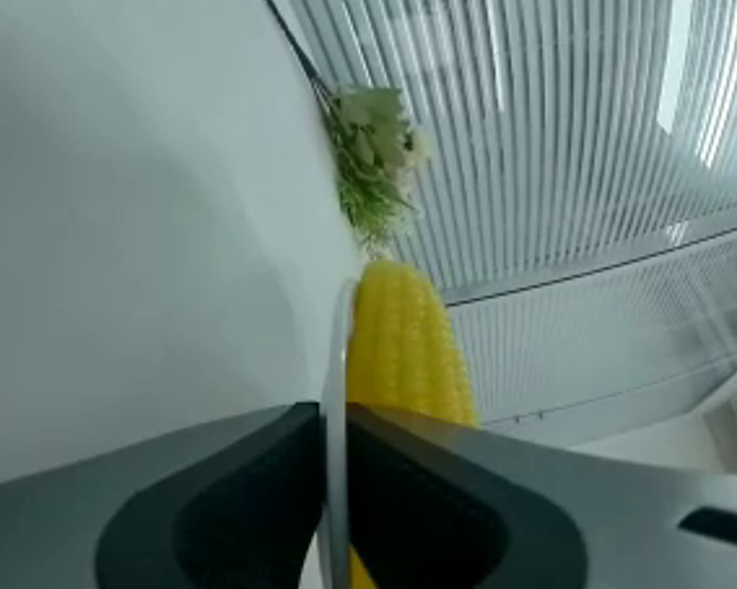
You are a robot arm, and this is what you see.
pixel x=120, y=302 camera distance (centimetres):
9.9
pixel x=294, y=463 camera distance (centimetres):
9.7
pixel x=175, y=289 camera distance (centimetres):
12.4
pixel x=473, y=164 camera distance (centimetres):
57.1
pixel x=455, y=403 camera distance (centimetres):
12.4
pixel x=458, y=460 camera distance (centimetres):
7.6
